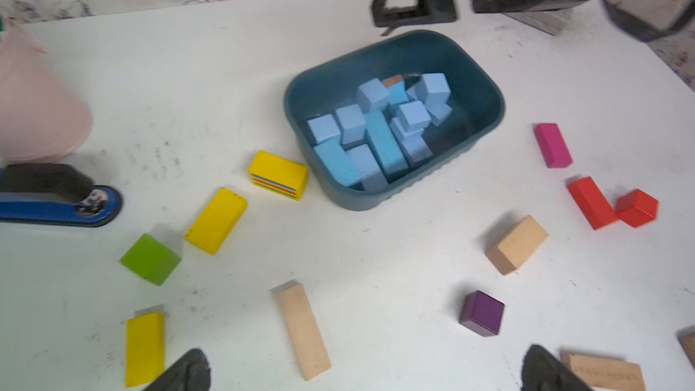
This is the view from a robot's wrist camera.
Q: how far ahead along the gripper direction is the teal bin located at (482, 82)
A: Approx. 35.0 centimeters
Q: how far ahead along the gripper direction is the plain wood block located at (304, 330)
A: Approx. 13.8 centimeters
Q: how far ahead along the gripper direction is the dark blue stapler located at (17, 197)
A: Approx. 18.0 centimeters
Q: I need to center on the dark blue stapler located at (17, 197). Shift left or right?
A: Left
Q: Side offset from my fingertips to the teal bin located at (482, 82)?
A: 14.6 centimeters right
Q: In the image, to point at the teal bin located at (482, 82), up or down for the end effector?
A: Up
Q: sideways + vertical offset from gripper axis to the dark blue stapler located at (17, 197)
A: 30.6 centimeters left / 4.7 centimeters down
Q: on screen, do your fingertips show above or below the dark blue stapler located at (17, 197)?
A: Below
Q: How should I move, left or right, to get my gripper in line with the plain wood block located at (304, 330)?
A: Left
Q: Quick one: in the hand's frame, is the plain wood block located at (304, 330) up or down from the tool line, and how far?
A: 15.3 centimeters down
